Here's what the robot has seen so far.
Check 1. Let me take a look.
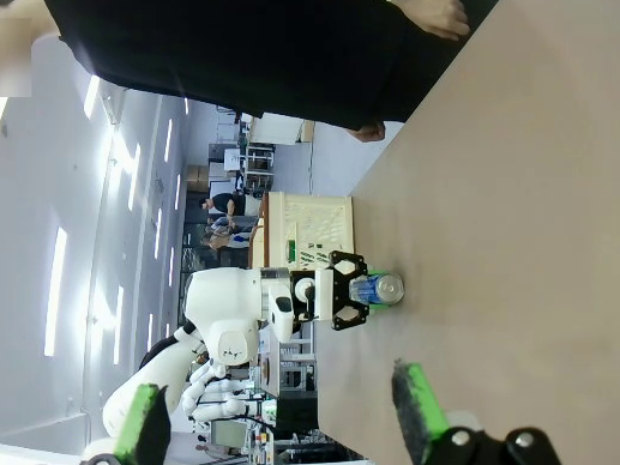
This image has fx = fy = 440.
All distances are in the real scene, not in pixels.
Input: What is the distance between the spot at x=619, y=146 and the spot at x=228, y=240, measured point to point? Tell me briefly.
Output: Close to 4570 mm.
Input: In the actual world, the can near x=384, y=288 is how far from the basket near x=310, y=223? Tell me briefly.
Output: Estimated: 273 mm.
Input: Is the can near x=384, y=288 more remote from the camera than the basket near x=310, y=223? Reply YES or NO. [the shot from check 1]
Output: NO
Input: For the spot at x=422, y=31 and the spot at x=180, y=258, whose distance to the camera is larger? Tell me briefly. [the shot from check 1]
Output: the spot at x=180, y=258
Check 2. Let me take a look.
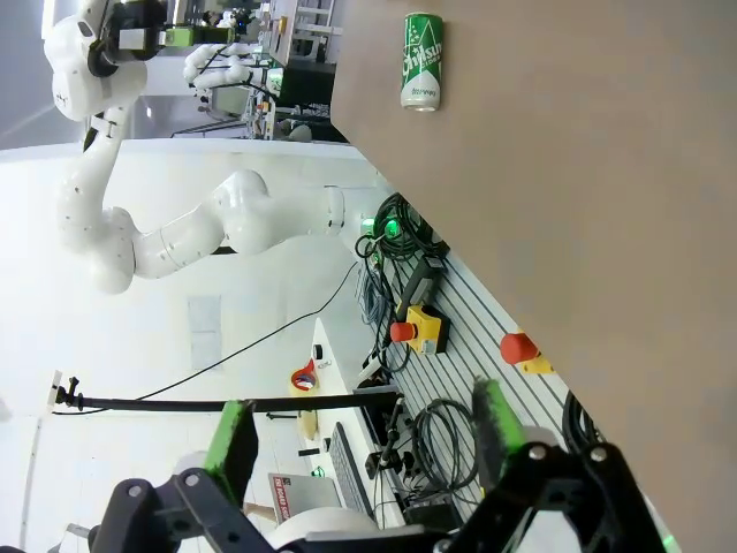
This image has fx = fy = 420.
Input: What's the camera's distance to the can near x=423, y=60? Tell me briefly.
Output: About 528 mm.
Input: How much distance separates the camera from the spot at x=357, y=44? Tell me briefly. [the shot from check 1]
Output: I'd estimate 599 mm.
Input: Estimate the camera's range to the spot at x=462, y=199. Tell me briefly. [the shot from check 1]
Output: Maybe 516 mm.
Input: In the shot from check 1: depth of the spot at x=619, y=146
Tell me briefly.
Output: Looks like 269 mm.
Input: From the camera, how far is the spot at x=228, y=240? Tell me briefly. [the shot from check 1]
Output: Close to 4696 mm.
